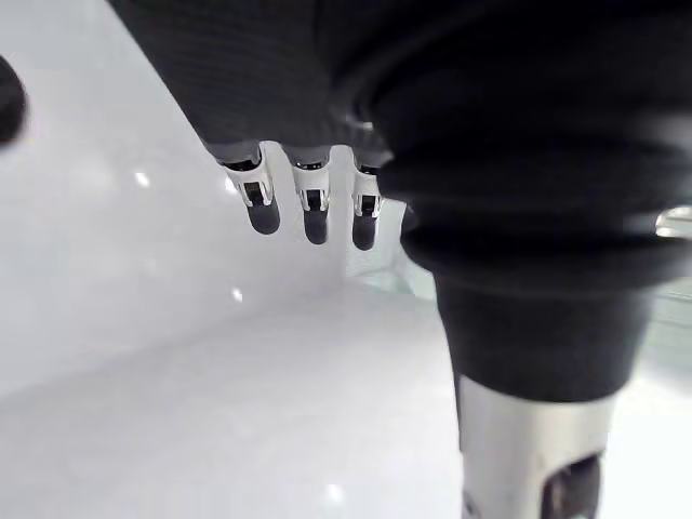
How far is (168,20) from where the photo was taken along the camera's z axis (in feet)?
0.212

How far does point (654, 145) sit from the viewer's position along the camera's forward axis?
0.044 metres

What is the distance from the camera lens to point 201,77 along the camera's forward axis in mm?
76

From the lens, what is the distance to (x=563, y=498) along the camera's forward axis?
0.065 meters

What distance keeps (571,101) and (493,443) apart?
6.0 cm

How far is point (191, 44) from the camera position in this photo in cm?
6.8

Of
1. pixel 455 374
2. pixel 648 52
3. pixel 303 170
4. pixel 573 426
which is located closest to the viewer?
pixel 648 52

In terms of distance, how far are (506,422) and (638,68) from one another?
6.0 cm

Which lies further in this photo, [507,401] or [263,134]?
[263,134]

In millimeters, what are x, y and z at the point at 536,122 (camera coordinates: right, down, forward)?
(24, -20, 43)

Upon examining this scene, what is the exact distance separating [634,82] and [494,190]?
2.0cm

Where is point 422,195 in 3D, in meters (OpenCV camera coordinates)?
(0.012, -0.014, 0.060)

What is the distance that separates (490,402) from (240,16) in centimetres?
9.0

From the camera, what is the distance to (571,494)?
2.52 inches

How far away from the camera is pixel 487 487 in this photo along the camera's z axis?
0.066 metres

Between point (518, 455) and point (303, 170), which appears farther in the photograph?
point (303, 170)

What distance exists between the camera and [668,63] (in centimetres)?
3.9

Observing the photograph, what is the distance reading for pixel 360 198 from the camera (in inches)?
6.24

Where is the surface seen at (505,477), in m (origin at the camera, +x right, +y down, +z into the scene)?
(0.029, 0.040, 0.063)

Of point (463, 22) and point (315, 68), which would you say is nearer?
point (463, 22)

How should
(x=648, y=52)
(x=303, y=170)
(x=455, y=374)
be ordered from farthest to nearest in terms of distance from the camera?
(x=303, y=170) → (x=455, y=374) → (x=648, y=52)

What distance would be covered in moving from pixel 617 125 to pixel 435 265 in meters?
0.034
